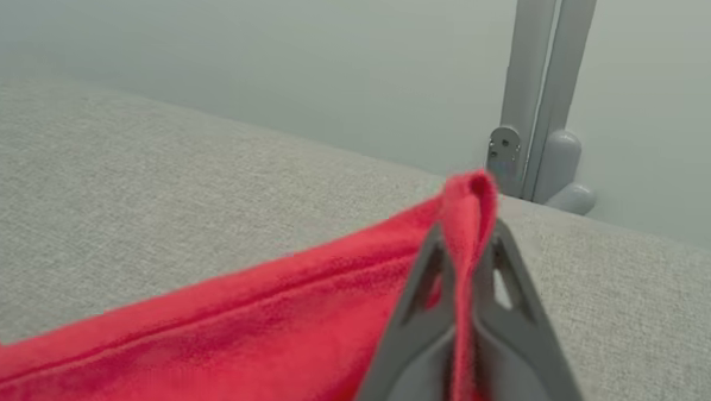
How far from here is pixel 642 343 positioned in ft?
0.829

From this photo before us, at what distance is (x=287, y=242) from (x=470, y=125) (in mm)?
405

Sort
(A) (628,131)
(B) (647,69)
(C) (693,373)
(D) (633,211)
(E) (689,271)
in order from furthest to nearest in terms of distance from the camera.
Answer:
(D) (633,211), (A) (628,131), (B) (647,69), (E) (689,271), (C) (693,373)

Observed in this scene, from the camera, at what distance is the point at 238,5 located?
0.696 meters

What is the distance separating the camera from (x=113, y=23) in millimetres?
789

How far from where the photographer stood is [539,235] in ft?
1.040

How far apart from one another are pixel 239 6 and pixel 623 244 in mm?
535

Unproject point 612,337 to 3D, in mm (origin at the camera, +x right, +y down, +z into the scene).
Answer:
(117, 63, 255)

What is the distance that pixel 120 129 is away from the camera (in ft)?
1.308

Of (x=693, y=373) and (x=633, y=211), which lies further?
(x=633, y=211)

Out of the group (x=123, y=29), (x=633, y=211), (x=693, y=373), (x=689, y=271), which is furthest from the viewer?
(x=123, y=29)

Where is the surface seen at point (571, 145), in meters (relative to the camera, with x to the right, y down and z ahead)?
(0.240, -0.060, 0.628)

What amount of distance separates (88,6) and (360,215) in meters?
0.629

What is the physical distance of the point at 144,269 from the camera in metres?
0.289

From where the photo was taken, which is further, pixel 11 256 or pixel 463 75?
pixel 463 75

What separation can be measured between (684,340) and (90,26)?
799 millimetres

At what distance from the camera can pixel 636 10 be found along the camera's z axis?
20.41 inches

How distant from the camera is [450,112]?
0.660 m

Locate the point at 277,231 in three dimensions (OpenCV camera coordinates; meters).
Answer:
(-0.039, 0.016, 0.313)

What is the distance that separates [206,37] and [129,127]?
0.374 m

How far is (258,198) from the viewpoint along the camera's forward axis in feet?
1.108

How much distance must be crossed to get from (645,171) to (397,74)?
0.296 metres

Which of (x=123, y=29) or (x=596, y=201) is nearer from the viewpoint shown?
(x=596, y=201)
